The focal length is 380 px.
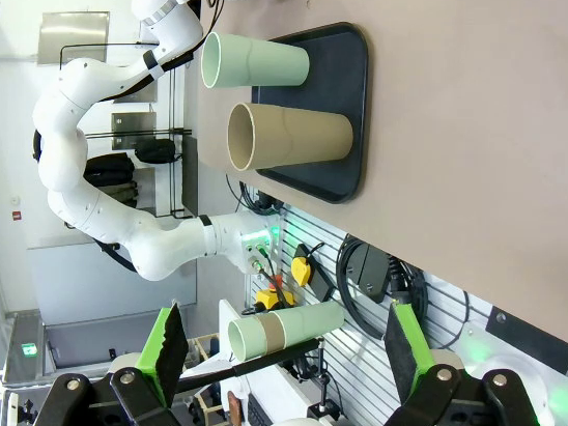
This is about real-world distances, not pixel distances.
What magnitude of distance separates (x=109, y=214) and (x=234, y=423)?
1028 millimetres

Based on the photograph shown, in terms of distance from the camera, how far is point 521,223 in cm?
30.8

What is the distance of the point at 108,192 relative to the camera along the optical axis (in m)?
3.702

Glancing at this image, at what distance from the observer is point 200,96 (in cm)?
106.6

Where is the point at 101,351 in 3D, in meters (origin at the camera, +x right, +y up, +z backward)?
(-2.403, -1.842, -4.268)

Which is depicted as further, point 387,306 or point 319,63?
point 387,306

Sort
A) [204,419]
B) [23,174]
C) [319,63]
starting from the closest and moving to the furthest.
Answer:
1. [319,63]
2. [204,419]
3. [23,174]

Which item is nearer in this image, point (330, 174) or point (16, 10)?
point (330, 174)

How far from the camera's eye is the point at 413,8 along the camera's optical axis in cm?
38.1

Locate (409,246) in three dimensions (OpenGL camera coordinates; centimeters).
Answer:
(15.6, -4.1, -44.2)

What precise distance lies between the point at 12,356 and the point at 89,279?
1407mm

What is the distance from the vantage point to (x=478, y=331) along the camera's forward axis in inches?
19.63

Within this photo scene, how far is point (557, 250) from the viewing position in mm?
276

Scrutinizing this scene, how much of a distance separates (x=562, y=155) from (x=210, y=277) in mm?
3870

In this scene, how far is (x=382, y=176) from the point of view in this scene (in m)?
0.471

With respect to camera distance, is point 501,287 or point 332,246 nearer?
point 501,287

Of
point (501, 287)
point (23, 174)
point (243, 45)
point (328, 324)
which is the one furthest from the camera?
point (23, 174)

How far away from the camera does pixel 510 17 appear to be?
278mm

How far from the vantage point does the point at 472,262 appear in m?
0.364

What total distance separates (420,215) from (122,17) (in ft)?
14.552

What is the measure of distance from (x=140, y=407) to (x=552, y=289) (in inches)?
13.83

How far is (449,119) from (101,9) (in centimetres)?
449.6

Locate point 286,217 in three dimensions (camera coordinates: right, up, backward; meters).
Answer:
(0.007, -0.011, -0.980)
